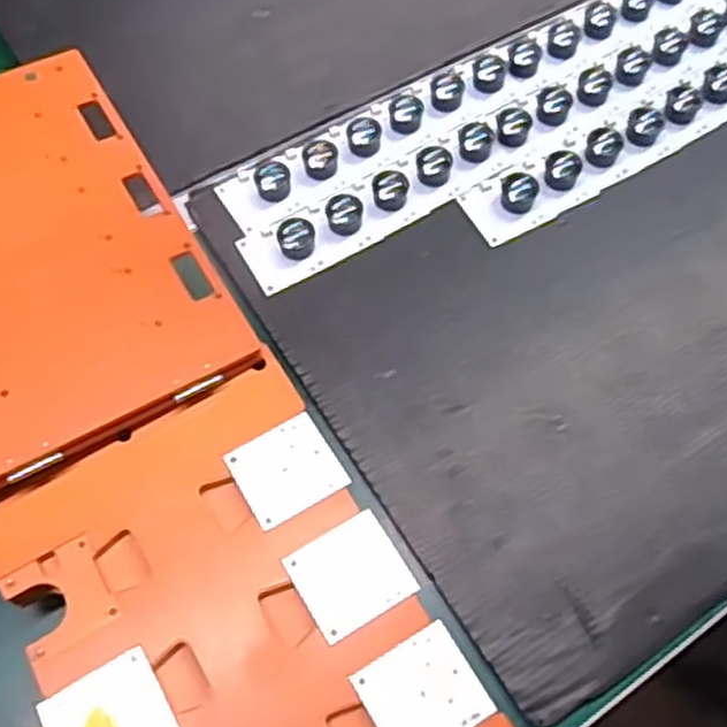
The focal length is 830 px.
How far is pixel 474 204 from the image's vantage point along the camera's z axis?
51.4 cm

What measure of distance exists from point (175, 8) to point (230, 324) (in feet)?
0.99

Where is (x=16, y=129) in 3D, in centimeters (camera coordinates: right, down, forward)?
(-19.6, -13.2, 46.7)

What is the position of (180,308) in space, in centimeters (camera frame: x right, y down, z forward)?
(-9.4, -2.8, 42.7)

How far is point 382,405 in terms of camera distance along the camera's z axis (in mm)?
445

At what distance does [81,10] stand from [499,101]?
307 mm

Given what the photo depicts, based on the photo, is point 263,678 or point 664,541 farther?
point 664,541

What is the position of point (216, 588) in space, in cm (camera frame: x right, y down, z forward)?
(-6.7, 10.3, 37.8)

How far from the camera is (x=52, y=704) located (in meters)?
0.35

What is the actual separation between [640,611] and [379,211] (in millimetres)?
267

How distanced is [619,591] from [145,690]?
0.23m

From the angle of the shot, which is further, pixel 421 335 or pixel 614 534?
pixel 421 335

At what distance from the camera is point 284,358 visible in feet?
1.52

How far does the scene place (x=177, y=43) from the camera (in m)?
0.58

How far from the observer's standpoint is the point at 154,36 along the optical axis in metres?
0.58

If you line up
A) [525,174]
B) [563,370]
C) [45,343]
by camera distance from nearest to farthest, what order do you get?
[45,343] < [563,370] < [525,174]

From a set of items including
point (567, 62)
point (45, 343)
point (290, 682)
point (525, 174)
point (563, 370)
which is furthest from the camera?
point (567, 62)

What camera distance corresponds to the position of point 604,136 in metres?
0.52

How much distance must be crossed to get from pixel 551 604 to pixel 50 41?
49.2 centimetres

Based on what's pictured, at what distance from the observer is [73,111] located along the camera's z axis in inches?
18.75

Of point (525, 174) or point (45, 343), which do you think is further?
point (525, 174)

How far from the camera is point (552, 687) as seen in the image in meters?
0.39

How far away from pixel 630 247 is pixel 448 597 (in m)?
0.24
